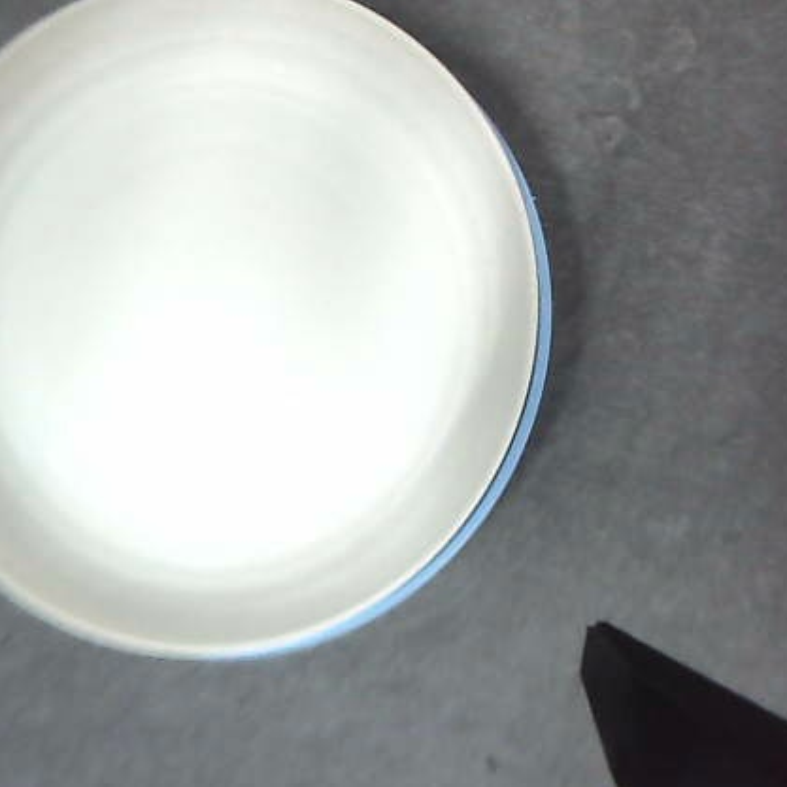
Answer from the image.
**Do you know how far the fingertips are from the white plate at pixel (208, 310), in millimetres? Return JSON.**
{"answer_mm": 177}

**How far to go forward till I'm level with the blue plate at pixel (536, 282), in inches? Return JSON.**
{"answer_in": 5.3}

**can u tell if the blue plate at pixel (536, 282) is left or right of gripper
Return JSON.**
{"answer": "right"}

